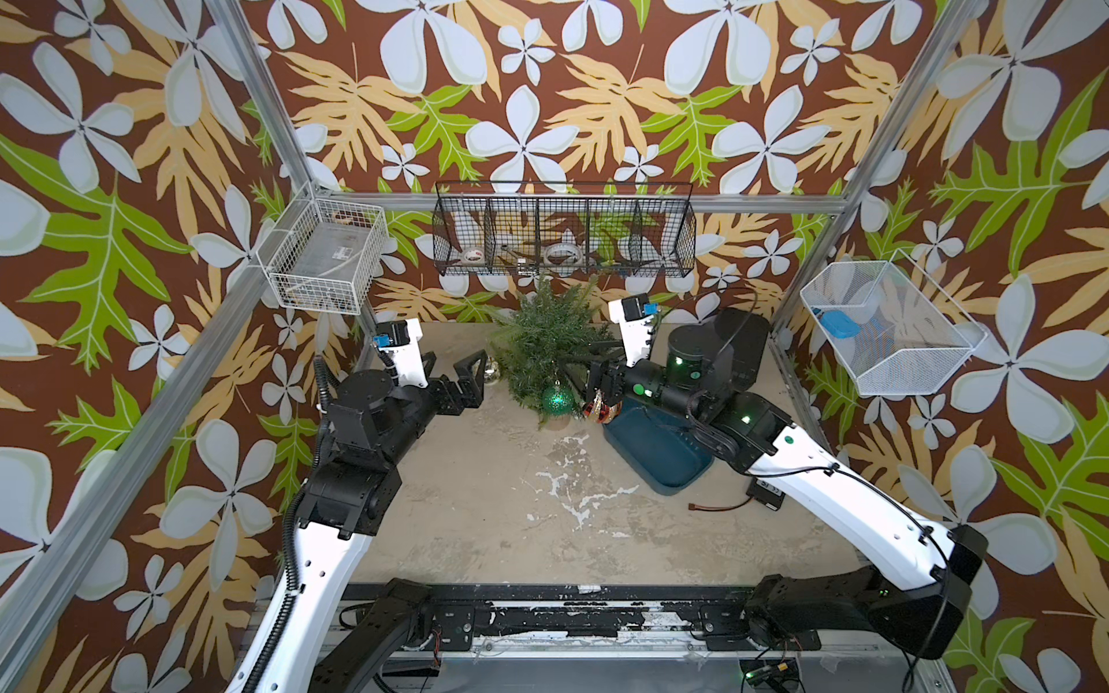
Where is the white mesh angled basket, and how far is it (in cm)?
(911, 336), 79.5 cm
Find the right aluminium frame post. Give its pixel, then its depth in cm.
(945, 37), 71.6 cm
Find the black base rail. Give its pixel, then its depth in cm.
(461, 618), 76.4 cm
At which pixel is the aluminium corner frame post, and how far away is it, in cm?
(239, 37), 70.9 cm
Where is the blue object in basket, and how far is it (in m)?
(838, 323), 0.877 m
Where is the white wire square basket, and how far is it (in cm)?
(326, 254), 87.5 cm
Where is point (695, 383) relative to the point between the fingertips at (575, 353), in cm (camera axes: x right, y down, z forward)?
13.2, 4.1, -15.3
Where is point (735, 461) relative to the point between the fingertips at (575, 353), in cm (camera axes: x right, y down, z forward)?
17.9, 13.2, -15.0
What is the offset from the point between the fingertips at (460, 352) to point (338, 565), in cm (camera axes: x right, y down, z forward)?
-7.0, 22.0, -22.7
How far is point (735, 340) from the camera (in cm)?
115.7
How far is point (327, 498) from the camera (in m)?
0.44
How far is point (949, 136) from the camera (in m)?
0.73
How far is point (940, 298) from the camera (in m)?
0.73
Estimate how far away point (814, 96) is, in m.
0.80
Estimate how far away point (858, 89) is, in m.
0.80
